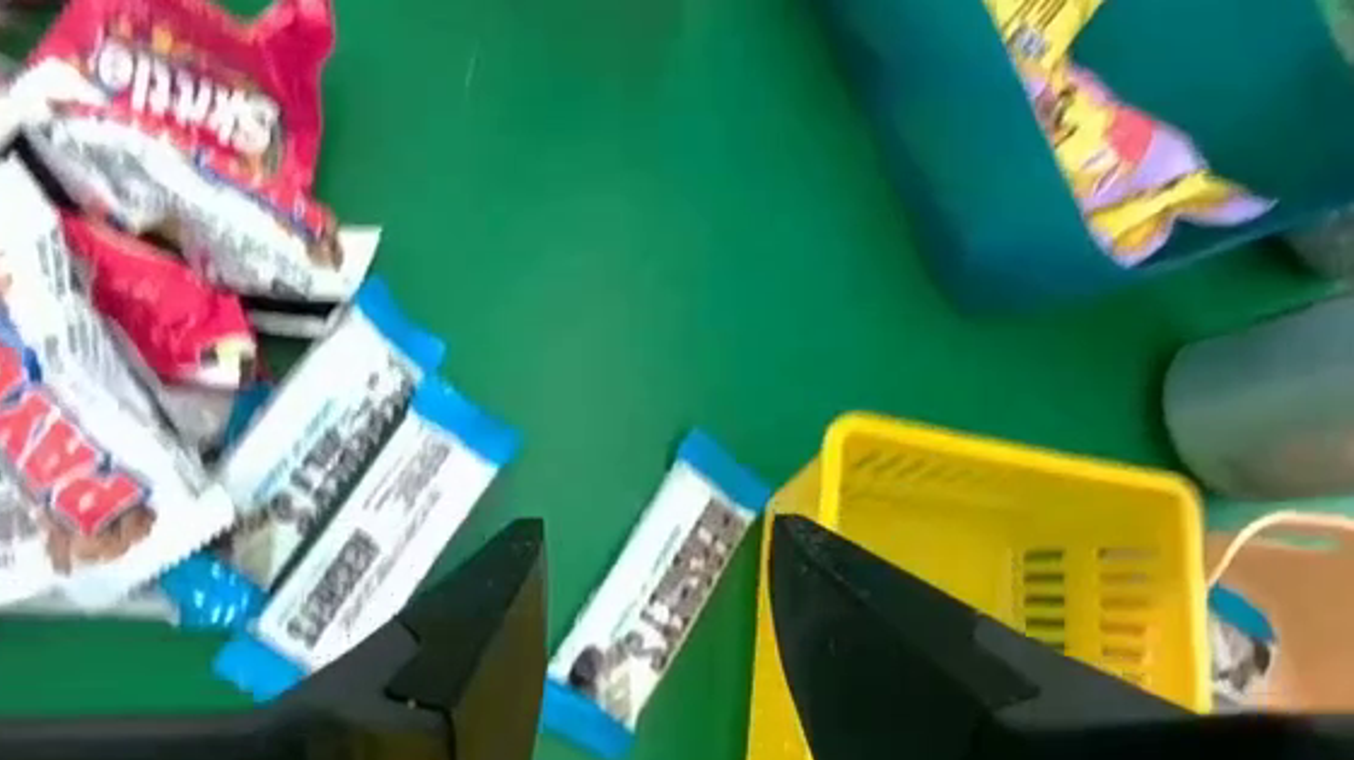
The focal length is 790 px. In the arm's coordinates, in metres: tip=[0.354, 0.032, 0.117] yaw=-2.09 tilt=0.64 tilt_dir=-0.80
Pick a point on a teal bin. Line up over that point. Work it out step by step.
Teal bin: at (1222, 63)
Going straight down, the gripper lands at: (530, 599)
Error right in the picture: about 0.231 m
Error up in the picture: about 0.183 m
Picture right, in the arm's axes = (cos(yaw), sin(yaw)) = (cos(-2.09), sin(-2.09)) = (-0.496, -0.868)
Picture up, in the arm's axes = (-sin(yaw), cos(yaw)) = (0.868, -0.496)
Move = error right * picture right + error up * picture up = 0.231 * (-0.496, -0.868) + 0.183 * (0.868, -0.496) = (0.044, -0.291) m
Goal = tip + move = (0.354, 0.032) + (0.044, -0.291) = (0.398, -0.259) m
Length of the move = sqrt(0.044^2 + (-0.291)^2) = 0.294 m
Lined up to begin with (within 0.02 m)? 0.294 >= 0.02, so no
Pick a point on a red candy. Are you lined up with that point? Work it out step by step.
Red candy: at (182, 322)
Going straight down, the gripper lands at: (530, 599)
Error right in the picture: about -0.094 m
Error up in the picture: about 0.065 m
Picture right, in the arm's axes = (cos(yaw), sin(yaw)) = (cos(-2.09), sin(-2.09)) = (-0.496, -0.868)
Picture up, in the arm's axes = (-sin(yaw), cos(yaw)) = (0.868, -0.496)
Move = error right * picture right + error up * picture up = -0.094 * (-0.496, -0.868) + 0.065 * (0.868, -0.496) = (0.103, 0.049) m
Goal = tip + move = (0.354, 0.032) + (0.103, 0.049) = (0.457, 0.081) m
Length of the move = sqrt(0.103^2 + 0.049^2) = 0.114 m
Lined up (within 0.02 m)? 0.114 >= 0.02, so no
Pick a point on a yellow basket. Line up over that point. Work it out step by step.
Yellow basket: at (1055, 539)
Going straight down, the gripper lands at: (530, 599)
Error right in the picture: about 0.161 m
Error up in the picture: about 0.020 m
Picture right, in the arm's axes = (cos(yaw), sin(yaw)) = (cos(-2.09), sin(-2.09)) = (-0.496, -0.868)
Picture up, in the arm's axes = (-sin(yaw), cos(yaw)) = (0.868, -0.496)
Move = error right * picture right + error up * picture up = 0.161 * (-0.496, -0.868) + 0.020 * (0.868, -0.496) = (-0.062, -0.150) m
Goal = tip + move = (0.354, 0.032) + (-0.062, -0.150) = (0.292, -0.118) m
Length of the move = sqrt((-0.062)^2 + (-0.150)^2) = 0.162 m
Lined up to begin with (within 0.02 m)? 0.162 >= 0.02, so no
